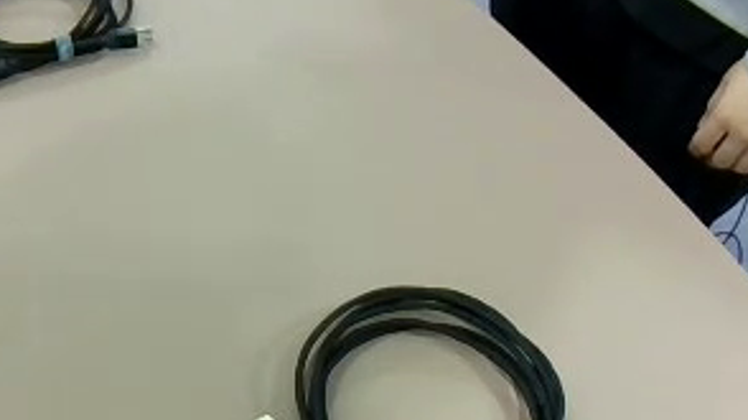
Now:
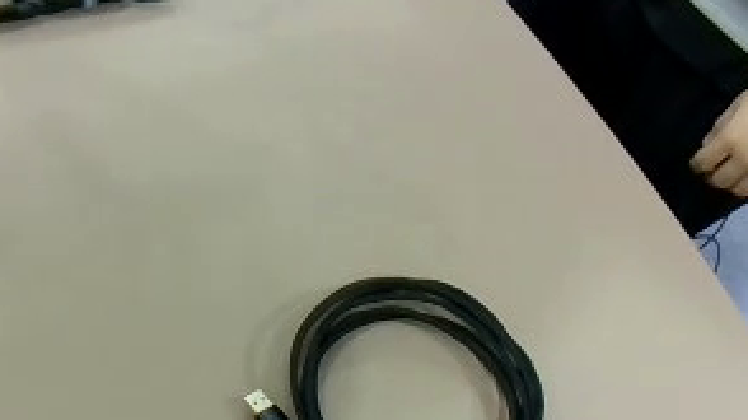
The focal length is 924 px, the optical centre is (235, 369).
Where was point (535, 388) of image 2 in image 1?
[554, 384]
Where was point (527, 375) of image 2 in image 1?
[544, 372]
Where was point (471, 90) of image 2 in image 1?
[457, 98]
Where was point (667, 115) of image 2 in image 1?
[660, 103]
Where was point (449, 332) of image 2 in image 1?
[459, 338]
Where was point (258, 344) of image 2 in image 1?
[262, 369]
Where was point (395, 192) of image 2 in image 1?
[389, 205]
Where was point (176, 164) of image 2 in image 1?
[164, 201]
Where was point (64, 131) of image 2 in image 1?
[49, 180]
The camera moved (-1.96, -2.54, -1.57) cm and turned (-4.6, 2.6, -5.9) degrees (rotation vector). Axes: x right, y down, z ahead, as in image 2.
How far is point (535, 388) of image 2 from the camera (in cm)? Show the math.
In image 1: (554, 384)
Lens distortion: too large to triangulate
Depth by eye ≈ 50.9 cm
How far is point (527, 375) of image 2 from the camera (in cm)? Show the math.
In image 1: (544, 372)
Lens distortion: too large to triangulate
Depth by eye ≈ 51.4 cm
